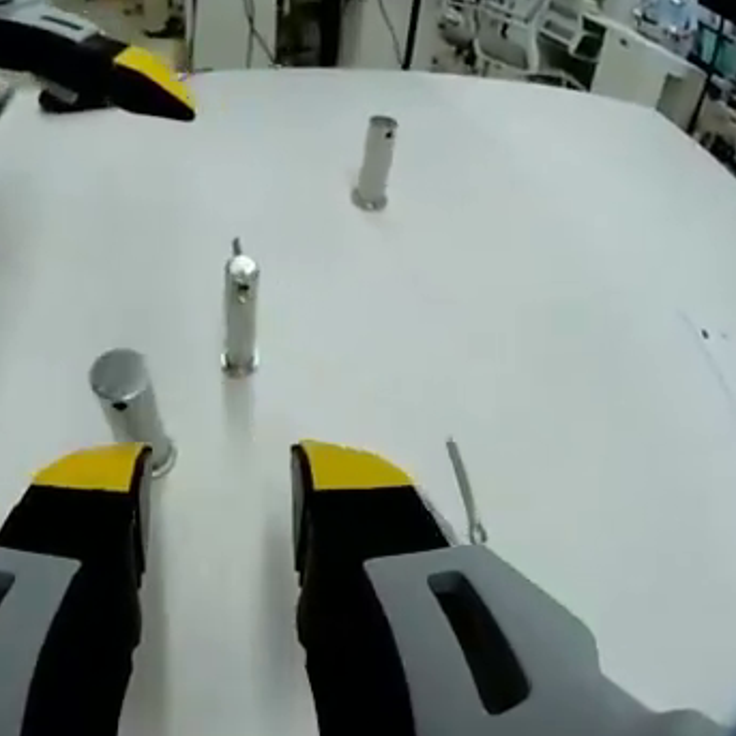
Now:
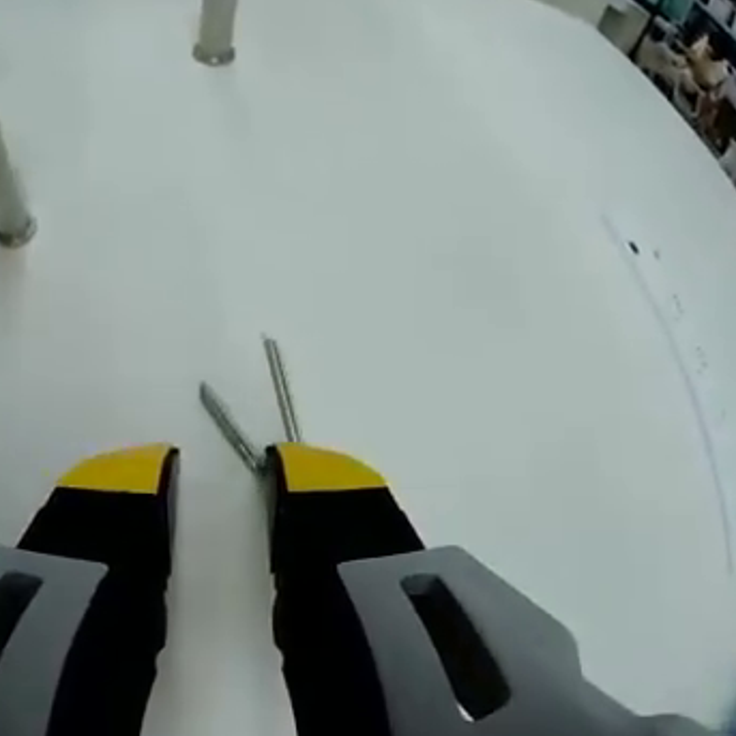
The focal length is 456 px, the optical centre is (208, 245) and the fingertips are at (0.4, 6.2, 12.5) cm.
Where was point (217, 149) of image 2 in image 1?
[389, 287]
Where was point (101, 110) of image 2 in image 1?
[288, 252]
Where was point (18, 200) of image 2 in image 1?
[253, 340]
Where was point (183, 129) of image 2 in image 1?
[359, 270]
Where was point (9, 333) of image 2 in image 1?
[249, 449]
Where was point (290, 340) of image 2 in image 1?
[464, 441]
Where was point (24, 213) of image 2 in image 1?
[251, 349]
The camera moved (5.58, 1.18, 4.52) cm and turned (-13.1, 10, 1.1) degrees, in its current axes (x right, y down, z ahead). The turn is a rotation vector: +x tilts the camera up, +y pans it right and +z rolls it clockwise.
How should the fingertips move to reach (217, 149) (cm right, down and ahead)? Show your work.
In image 1: (389, 287)
Lens distortion: too large to triangulate
Estimated depth ~ 21.3 cm
Right of the camera = (x - centre x) * depth / focal length = (217 - 208) * 21.3 / 456 = 0.4 cm
Down from the camera = (y - centre y) * depth / focal length = (149 - 245) * 21.3 / 456 = -4.5 cm
Offset = (right, down, depth) - fingertips = (0.4, -4.5, 21.3) - (0.4, 6.2, 12.5) = (0.0, -10.7, 8.8) cm
Would closing now pinch that exact spot? no
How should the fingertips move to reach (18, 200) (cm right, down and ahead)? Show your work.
In image 1: (253, 340)
Lens distortion: too large to triangulate
Estimated depth ~ 15.9 cm
Right of the camera ~ -7.1 cm
Down from the camera ~ -1.7 cm
Offset = (right, down, depth) - fingertips = (-7.1, -1.7, 15.9) - (0.4, 6.2, 12.5) = (-7.5, -7.9, 3.4) cm
Would closing now pinch that exact spot? no
